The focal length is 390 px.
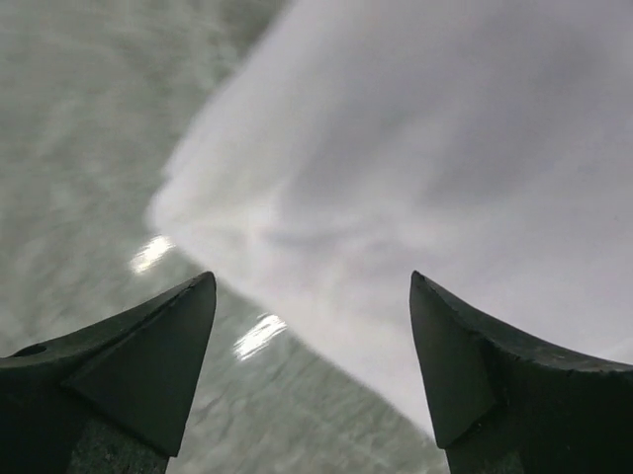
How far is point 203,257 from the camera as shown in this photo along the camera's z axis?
0.221 metres

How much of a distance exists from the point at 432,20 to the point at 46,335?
11.40 inches

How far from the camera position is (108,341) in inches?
3.23

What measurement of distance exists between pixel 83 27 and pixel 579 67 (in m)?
0.229

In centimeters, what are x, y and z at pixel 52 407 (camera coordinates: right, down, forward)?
(-4.4, 2.8, 6.2)

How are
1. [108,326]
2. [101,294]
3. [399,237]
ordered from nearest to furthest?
[108,326] < [399,237] < [101,294]

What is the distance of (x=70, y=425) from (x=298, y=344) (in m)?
0.178

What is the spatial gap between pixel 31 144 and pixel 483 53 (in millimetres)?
231

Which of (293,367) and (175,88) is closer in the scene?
(175,88)

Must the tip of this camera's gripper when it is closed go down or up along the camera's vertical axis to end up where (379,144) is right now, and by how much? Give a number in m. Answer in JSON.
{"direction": "up", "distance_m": 0.063}

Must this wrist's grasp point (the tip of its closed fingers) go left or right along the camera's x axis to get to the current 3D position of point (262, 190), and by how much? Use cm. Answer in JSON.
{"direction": "left", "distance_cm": 2.7}

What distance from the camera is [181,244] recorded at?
0.219 metres

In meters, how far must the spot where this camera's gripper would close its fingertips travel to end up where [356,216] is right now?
0.067

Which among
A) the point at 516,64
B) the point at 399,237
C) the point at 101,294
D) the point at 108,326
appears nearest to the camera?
the point at 108,326

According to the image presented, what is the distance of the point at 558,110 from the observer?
0.590 ft

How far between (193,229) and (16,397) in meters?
0.165

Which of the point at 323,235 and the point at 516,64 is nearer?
the point at 516,64

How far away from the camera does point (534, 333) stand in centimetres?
22.5

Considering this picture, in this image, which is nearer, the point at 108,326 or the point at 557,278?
the point at 108,326

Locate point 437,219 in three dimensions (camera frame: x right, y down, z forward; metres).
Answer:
(0.059, -0.008, 0.203)

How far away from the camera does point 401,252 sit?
0.211 meters

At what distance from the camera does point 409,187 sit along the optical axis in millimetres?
198

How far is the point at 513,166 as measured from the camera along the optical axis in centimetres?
19.1

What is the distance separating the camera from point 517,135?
18.5 cm

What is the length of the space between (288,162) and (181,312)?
10.5cm

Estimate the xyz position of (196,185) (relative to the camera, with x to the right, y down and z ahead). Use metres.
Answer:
(-0.068, -0.026, 0.205)

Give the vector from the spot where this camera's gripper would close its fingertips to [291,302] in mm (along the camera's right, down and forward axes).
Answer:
(-14, 21, 78)
